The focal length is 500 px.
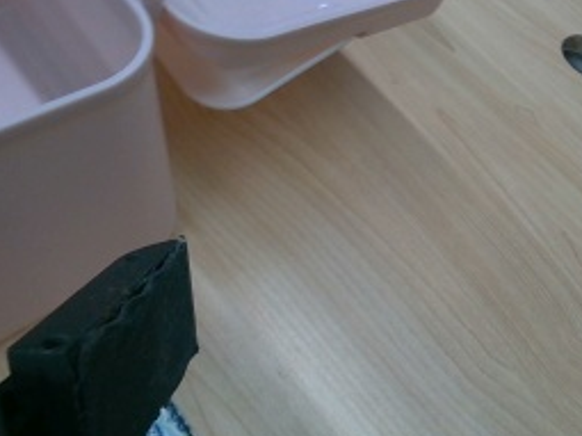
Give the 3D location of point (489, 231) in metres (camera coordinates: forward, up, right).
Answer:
(0.289, -0.008, 0.121)

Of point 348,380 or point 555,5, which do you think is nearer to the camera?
point 348,380

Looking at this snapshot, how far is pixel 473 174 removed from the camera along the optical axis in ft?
1.01

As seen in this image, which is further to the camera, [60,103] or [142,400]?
[60,103]

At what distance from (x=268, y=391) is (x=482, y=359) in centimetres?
11.3

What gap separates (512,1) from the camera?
401 millimetres

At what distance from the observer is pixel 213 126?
30.8 centimetres

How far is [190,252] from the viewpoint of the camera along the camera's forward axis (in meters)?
0.27

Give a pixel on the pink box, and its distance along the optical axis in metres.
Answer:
[1, 172], 0.160 metres

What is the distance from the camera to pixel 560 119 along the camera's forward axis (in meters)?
0.34

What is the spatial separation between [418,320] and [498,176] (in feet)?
0.39

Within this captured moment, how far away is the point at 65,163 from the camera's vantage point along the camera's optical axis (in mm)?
174

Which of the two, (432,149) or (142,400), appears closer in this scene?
(142,400)

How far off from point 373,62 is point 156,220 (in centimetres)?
19.6

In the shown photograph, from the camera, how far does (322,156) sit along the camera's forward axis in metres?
0.30

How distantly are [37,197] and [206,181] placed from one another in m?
0.12

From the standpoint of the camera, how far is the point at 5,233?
0.604ft

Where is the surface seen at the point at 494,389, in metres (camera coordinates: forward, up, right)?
(0.244, -0.089, 0.106)
